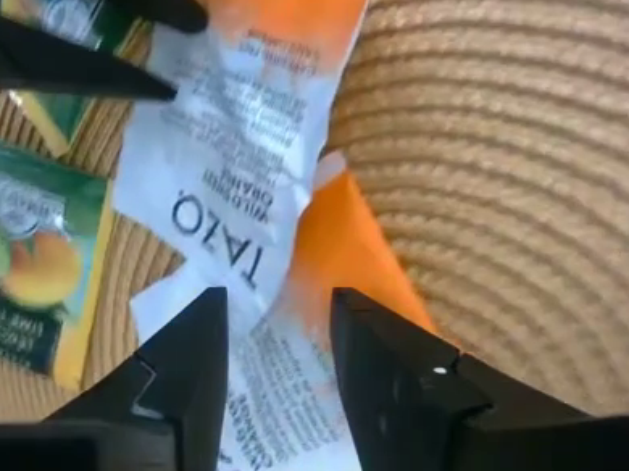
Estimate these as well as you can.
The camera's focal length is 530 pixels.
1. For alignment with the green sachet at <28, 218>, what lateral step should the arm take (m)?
0.079 m to the left, more or less.
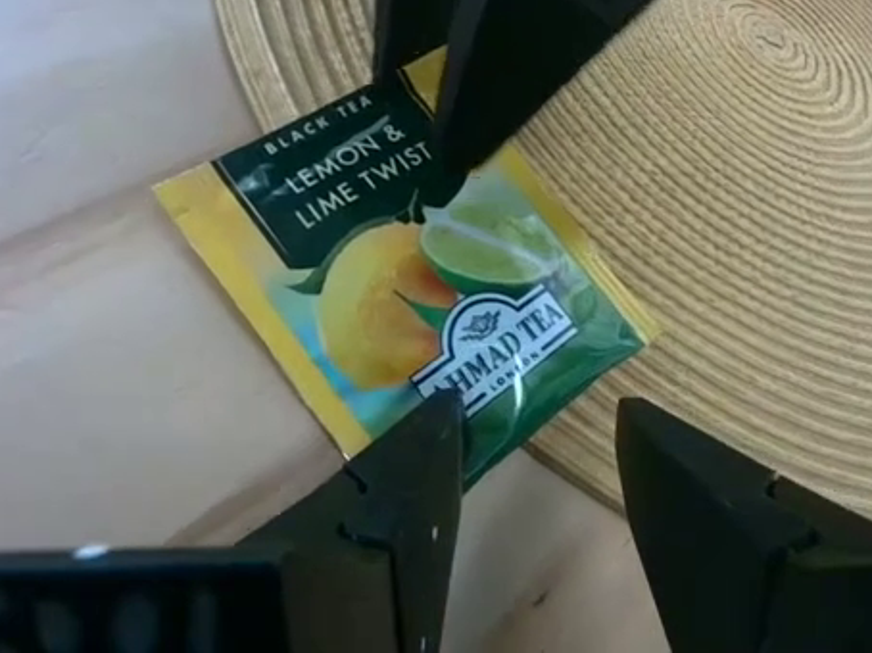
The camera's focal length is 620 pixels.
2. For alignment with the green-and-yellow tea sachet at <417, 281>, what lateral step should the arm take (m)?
0.022 m to the left, more or less.
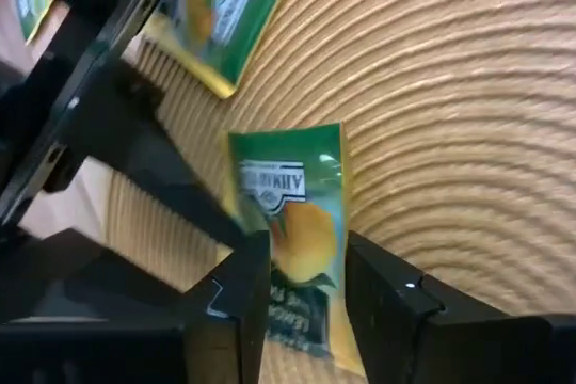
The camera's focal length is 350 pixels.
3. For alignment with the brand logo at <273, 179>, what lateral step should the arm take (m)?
0.012 m to the left, more or less.
